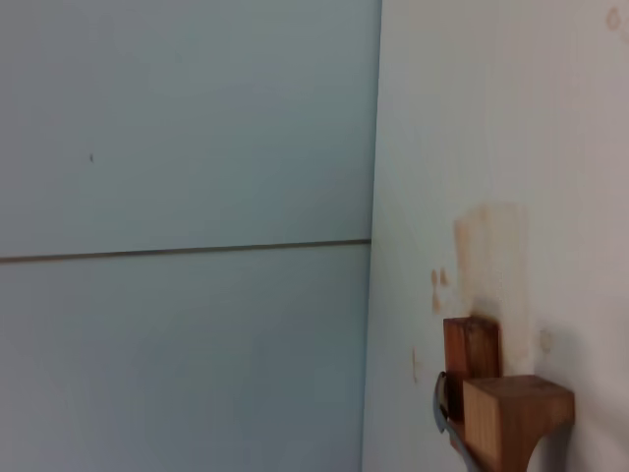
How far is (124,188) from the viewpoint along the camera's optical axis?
0.49 metres

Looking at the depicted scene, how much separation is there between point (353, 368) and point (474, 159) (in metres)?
0.32

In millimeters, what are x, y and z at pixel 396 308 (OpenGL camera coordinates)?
(57, -54, -451)

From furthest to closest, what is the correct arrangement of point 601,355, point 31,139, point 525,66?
point 31,139 > point 525,66 > point 601,355

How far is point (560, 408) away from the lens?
0.21 meters

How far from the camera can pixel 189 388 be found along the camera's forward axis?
54.0 cm

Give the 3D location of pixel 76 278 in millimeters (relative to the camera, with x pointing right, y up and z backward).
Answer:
(-206, -35, -503)

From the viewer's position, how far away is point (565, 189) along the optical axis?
0.706 feet

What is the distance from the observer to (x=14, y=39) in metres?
0.47

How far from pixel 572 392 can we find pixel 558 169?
0.265 ft

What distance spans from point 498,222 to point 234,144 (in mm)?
285

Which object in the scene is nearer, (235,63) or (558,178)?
(558,178)

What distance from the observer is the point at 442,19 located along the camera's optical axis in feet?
1.09

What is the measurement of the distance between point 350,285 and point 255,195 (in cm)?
12.0

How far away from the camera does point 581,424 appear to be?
0.21m

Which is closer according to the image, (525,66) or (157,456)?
(525,66)

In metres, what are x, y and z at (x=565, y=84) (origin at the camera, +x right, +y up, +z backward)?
(0.087, 0.054, -0.213)

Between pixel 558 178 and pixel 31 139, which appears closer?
pixel 558 178

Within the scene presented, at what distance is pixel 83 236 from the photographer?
0.50m

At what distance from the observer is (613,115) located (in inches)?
7.35

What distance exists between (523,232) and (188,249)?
32.9 cm

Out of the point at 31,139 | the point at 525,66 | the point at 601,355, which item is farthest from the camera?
the point at 31,139

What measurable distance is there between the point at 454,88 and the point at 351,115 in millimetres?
197
